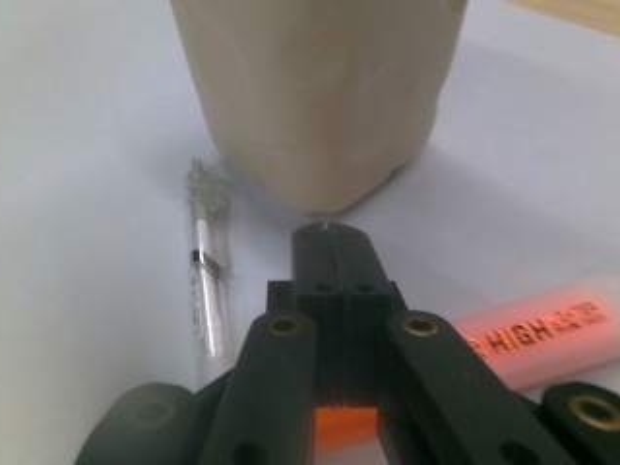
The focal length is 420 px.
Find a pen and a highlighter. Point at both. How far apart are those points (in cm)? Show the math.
Pen: at (204, 185), depth ≈ 18.0 cm
Highlighter: at (591, 320), depth ≈ 12.5 cm
Difference across the image ≈ 13.5 cm
Depth difference = 18.0 - 12.5 = 5.5 cm
Distance = sqrt(difference across the image^2 + depth difference^2) = sqrt(13.5^2 + 5.5^2) = 14.6 cm
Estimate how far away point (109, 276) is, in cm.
16.5
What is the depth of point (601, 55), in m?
0.226
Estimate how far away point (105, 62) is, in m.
0.259
